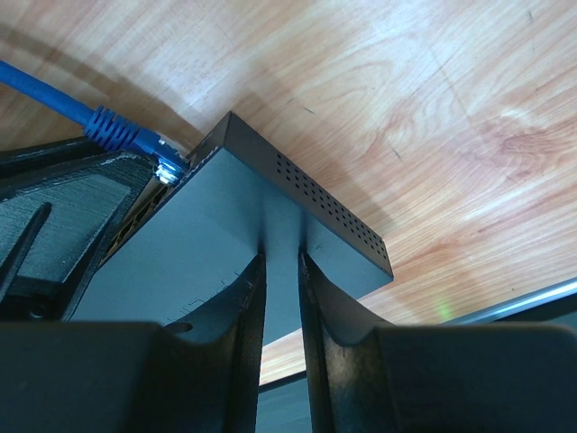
Q1. If I'm looking through this camera, how far away is the point at (506, 25)?
A1. 109 millimeters

Q2. If I'm looking through this camera, how far away is the point at (517, 117)?
A2. 129 millimeters

Q3. If I'm looking through this camera, how far away is the point at (342, 145)?
A3. 138 millimeters

